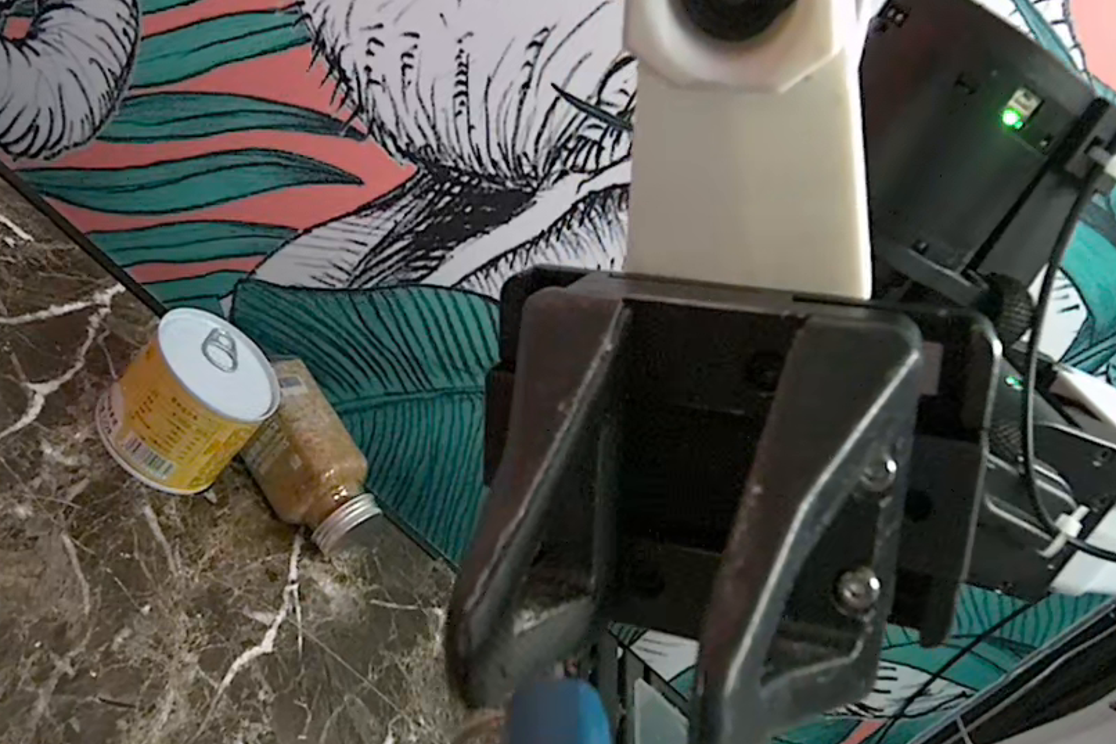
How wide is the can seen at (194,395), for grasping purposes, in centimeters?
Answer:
I'd say 9.3 cm.
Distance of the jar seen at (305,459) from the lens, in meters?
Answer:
The depth is 0.548 m.
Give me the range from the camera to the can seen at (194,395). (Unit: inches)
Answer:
Depth: 18.9 in.
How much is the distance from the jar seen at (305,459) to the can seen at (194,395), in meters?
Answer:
I get 0.085 m.
